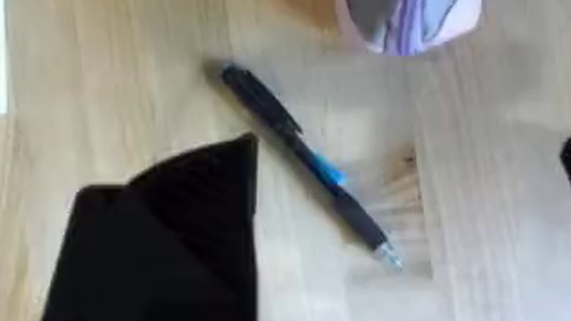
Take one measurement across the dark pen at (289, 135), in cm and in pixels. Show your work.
True span ≈ 14.5 cm
Edges: (227, 64), (401, 264)
Apparent span = sqrt((401 - 227)^2 + (264 - 64)^2) = 265 px
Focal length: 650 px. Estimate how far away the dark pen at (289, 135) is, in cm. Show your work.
Depth = focal length * true span / apparent span = 650 * 14.5 / 265 = 35.6 cm
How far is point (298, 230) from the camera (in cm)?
36.4
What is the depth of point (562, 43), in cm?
33.8
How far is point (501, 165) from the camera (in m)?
0.344
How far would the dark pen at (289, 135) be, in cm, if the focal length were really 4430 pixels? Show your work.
Depth = focal length * true span / apparent span = 4430 * 14.5 / 265 = 242.4 cm
